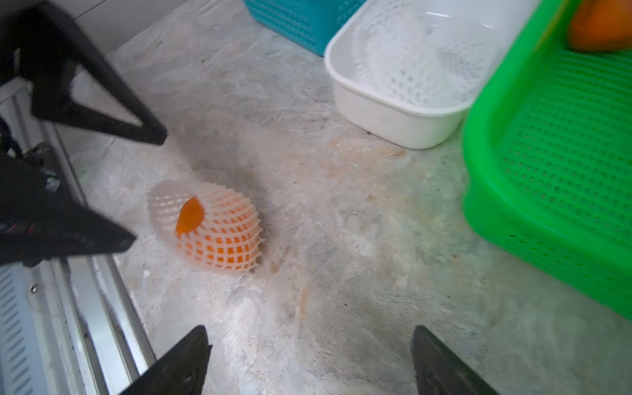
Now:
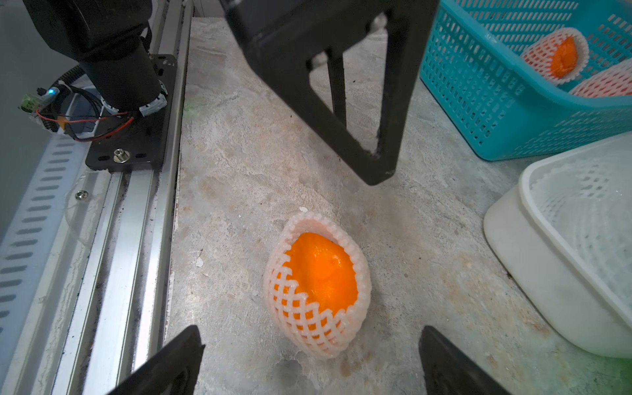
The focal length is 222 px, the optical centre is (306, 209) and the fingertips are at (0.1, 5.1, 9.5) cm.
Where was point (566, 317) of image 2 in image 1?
[400, 135]
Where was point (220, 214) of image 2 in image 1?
[144, 232]
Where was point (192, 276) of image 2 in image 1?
[146, 284]
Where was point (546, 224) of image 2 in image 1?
[348, 82]
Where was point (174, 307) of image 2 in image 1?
[143, 311]
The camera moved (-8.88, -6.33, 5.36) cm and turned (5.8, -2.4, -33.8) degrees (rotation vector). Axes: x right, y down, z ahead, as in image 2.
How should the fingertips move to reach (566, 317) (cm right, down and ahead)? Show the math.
Match in image 1: (400, 135)
Lens distortion: small
Corrected for the turn = (400, 135) rotated by (-5.8, 2.4, 33.8) degrees = (428, 224)
Parallax in x = 428 − 566 = -138 px
Pixels from centre = 428 − 306 = 122 px
Depth = (focal length × move right − pixels from centre × move ahead) / parallax = (222 × (-8.88) − 122 × 5.36) / (-138) = (-1971.36 − 653.92) / (-138) = -2625.28 / (-138) = 19.0 cm
Right of the camera ≈ 22.4 cm
Down from the camera ≈ 8.6 cm
Offset = (right, down, depth) − fingertips = (22.4, 8.6, 19.0) − (0.1, 5.1, 9.5) = (22.3, 3.5, 9.5) cm
Between the fingers? no
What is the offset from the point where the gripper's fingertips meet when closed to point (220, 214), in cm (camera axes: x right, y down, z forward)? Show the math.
Match in image 1: (144, 232)
Lens distortion: small
Corrected for the turn = (144, 232) rotated by (-5.8, 2.4, 33.8) degrees = (166, 164)
Parallax in x = 166 − 220 = -54 px
Pixels from centre = 166 − 306 = -140 px
Depth = (focal length × move right − pixels from centre × move ahead) / parallax = (222 × (-8.88) − (-140) × 5.36) / (-54) = (-1971.36 − (-750.4)) / (-54) = -1220.96 / (-54) = 22.6 cm
Right of the camera = (x − centre x) × depth / focal length = (220 − 306) × 22.6 / 222 = -8.8 cm
Down from the camera = (y − centre y) × depth / focal length = (214 − 209) × 22.6 / 222 = 0.5 cm
Offset = (right, down, depth) − fingertips = (-8.8, 0.5, 22.6) − (0.1, 5.1, 9.5) = (-8.9, -4.6, 13.1) cm
Between the fingers? no
